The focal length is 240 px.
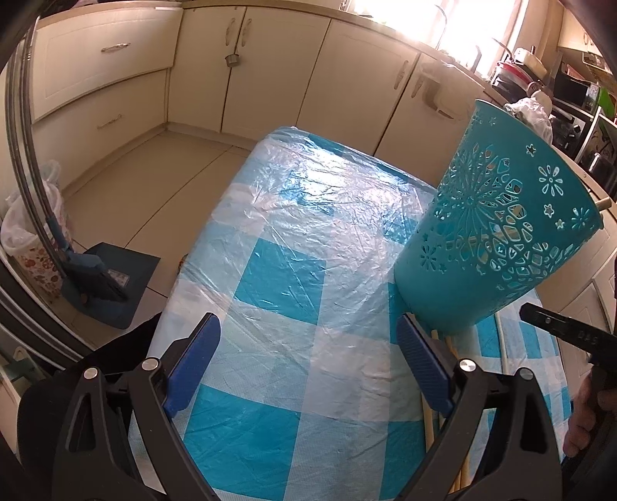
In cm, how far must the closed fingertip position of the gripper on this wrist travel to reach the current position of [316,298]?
2.8

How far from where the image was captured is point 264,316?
0.451 feet

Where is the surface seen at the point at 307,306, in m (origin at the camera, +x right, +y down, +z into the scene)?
(0.000, 0.036, 0.152)

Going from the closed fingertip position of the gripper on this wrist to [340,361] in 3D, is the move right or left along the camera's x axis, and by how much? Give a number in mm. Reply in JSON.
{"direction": "right", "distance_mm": 21}

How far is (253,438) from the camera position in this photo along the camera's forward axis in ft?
0.290

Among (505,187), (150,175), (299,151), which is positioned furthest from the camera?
(150,175)

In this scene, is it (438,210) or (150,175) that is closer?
(438,210)

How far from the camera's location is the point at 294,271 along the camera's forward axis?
0.549 ft

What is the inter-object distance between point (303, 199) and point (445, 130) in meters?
0.930

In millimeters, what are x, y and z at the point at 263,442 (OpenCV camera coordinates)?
(-22, 96, 88)

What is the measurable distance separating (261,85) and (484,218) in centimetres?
104.9

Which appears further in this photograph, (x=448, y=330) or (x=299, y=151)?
(x=299, y=151)

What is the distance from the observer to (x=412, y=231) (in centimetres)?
25.1

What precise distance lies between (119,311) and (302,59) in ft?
3.476

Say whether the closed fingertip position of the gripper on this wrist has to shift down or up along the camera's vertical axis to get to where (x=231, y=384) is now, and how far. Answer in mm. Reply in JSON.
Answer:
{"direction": "down", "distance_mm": 35}

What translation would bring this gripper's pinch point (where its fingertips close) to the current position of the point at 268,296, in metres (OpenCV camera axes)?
(-0.024, -0.006, 0.017)

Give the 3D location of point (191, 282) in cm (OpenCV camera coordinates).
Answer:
(-7.2, 2.0, 13.5)

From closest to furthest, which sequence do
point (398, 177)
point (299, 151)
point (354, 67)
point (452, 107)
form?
point (299, 151) → point (398, 177) → point (452, 107) → point (354, 67)

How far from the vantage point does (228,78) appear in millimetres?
815

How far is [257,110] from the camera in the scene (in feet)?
3.031

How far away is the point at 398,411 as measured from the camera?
4.57 inches

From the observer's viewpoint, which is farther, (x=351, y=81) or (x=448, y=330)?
(x=351, y=81)

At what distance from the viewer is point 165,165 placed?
866mm

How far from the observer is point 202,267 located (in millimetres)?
145

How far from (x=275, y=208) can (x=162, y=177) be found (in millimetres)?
879

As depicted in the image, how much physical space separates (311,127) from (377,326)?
98.8cm

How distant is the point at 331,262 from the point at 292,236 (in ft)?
0.123
